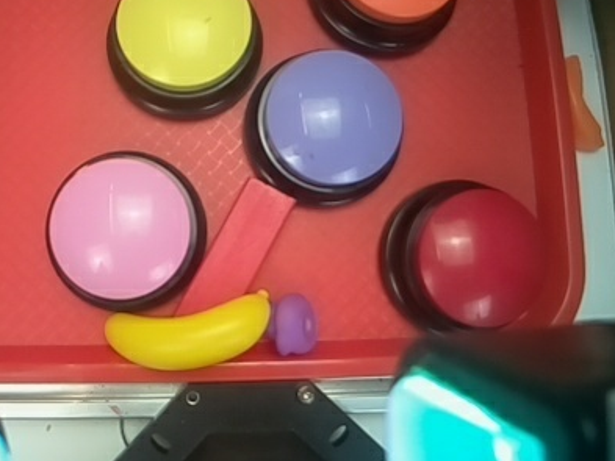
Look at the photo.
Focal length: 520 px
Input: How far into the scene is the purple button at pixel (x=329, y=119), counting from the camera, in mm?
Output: 270mm
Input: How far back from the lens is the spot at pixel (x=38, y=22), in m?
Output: 0.277m
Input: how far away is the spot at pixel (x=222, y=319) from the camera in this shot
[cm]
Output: 25.2cm
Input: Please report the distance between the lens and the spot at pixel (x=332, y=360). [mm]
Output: 282mm
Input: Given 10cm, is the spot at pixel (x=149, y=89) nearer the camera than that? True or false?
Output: false
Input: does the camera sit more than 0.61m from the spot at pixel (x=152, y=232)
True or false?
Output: false
